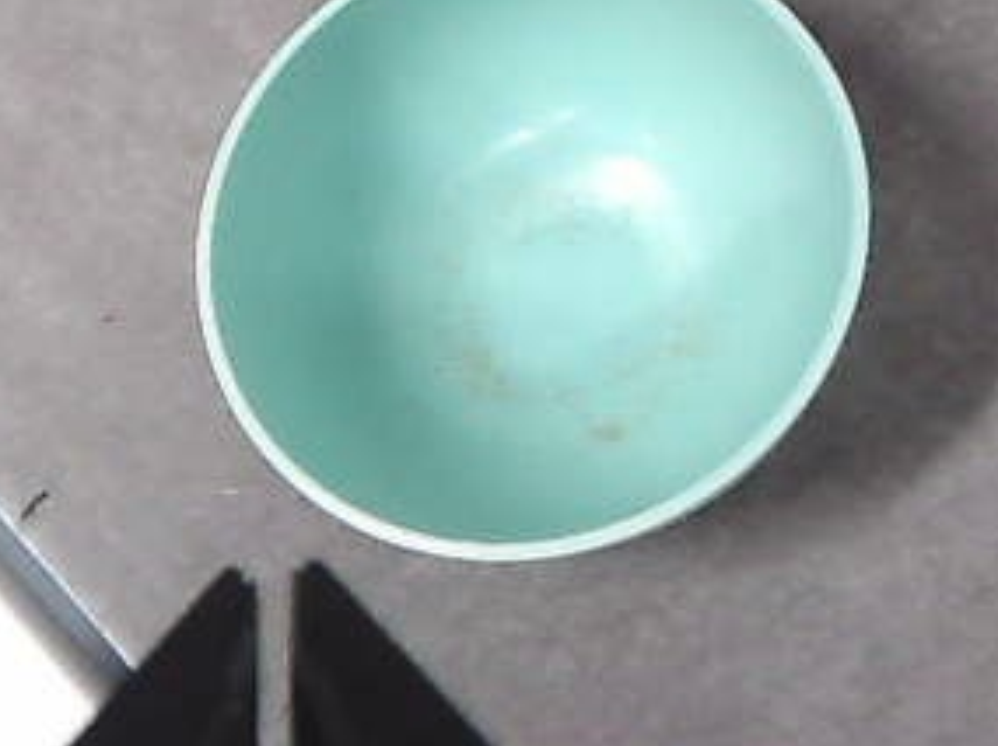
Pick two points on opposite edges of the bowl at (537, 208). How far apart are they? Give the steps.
Physical size ≈ 12.1 cm
Edges: (197, 239), (866, 239)
Apparent size = 866 - 197 = 669 px
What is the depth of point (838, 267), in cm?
27.7
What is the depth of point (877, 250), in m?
0.308
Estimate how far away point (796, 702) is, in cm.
28.7
